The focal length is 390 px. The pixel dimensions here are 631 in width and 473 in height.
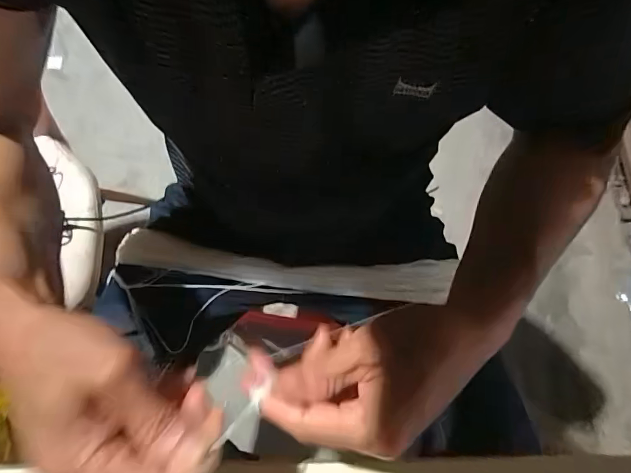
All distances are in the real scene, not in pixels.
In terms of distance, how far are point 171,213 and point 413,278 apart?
34.0 centimetres

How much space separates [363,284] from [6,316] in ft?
1.199

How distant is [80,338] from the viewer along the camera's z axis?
19.8 centimetres

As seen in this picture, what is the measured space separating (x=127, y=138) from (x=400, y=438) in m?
1.270

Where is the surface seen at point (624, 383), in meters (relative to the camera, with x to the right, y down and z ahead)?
(0.852, 0.404, 1.067)

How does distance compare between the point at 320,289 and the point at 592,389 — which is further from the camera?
the point at 592,389

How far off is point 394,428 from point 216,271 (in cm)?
36.0

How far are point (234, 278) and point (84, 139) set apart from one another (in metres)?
0.902

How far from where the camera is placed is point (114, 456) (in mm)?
180

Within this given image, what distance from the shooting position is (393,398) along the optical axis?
0.207m

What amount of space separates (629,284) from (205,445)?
1.400 m

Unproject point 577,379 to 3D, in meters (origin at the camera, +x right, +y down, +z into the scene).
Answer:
(0.768, 0.421, 1.136)

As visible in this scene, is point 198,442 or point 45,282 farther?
point 45,282

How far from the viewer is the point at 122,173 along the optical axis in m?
1.197

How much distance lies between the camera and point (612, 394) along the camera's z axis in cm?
106.6

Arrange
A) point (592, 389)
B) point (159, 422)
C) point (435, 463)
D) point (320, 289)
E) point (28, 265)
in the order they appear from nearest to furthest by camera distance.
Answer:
point (159, 422) < point (28, 265) < point (435, 463) < point (320, 289) < point (592, 389)

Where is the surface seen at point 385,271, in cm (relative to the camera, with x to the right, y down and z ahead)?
(9.1, 4.5, 49.9)

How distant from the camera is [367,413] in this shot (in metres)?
0.204

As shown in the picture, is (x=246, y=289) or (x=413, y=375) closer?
(x=413, y=375)

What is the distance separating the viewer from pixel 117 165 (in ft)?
3.904

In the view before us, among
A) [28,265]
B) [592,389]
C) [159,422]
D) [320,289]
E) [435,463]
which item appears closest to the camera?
[159,422]

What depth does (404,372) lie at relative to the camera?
8.35 inches

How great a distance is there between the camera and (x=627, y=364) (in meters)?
1.093
